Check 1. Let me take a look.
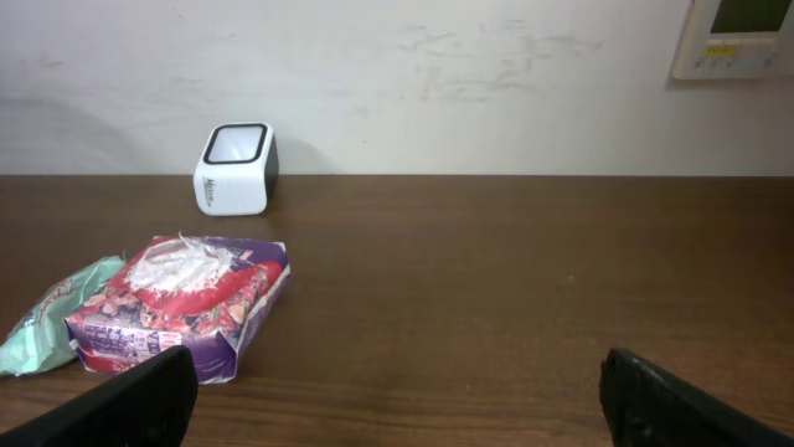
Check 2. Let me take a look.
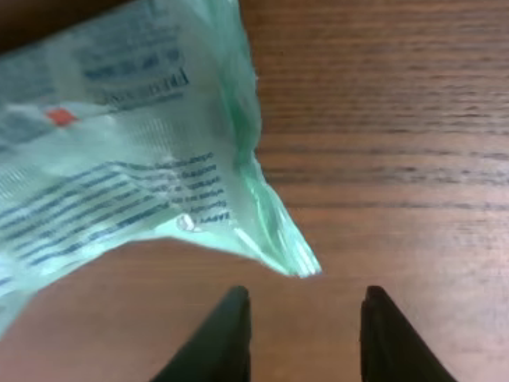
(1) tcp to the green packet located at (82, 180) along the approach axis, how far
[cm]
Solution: 2.1 centimetres
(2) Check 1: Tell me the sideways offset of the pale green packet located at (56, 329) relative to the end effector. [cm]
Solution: 24.2 centimetres to the left
